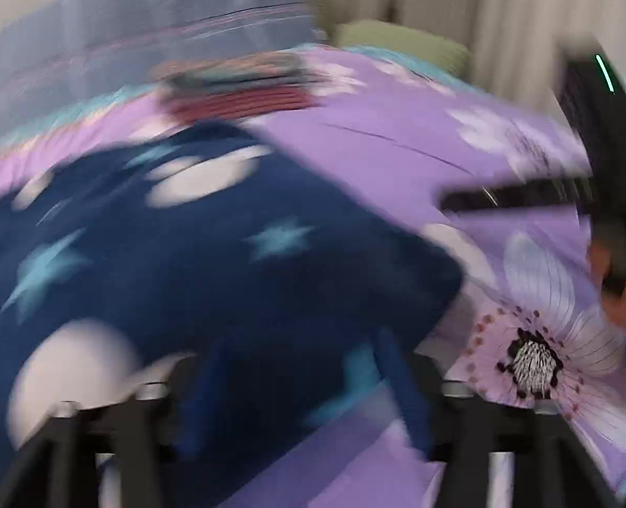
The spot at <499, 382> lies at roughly 6.5in from the camera.
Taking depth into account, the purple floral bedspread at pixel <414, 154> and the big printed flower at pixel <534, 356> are 9.1in apart.
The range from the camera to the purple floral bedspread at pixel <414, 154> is 12.4in.
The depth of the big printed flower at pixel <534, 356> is 6.8in.
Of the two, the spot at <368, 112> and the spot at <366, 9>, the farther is the spot at <366, 9>.
